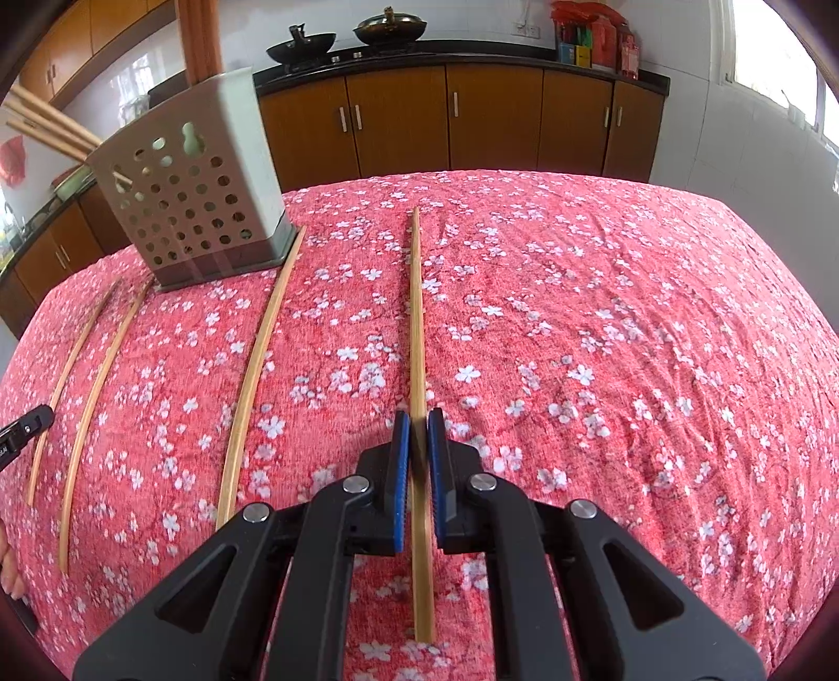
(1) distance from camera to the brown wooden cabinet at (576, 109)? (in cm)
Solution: Approximately 103.0 centimeters.
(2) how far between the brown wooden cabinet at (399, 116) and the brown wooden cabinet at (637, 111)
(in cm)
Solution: Approximately 116.4 centimeters.
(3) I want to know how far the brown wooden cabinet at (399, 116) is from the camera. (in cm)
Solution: Approximately 103.1 centimeters.
